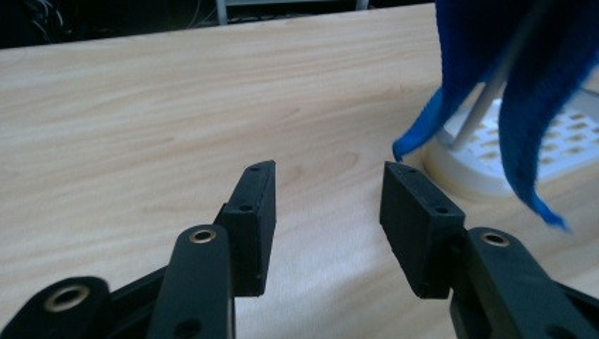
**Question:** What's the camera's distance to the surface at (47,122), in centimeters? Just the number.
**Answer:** 22.0

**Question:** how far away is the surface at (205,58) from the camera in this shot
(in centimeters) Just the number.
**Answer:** 29.4

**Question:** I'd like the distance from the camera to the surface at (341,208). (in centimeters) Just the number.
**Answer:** 18.4

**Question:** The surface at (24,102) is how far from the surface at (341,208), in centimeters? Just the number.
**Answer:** 25.3

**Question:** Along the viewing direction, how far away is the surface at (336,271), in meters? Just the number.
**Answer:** 0.157

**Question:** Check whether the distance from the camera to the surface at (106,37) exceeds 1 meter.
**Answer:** yes

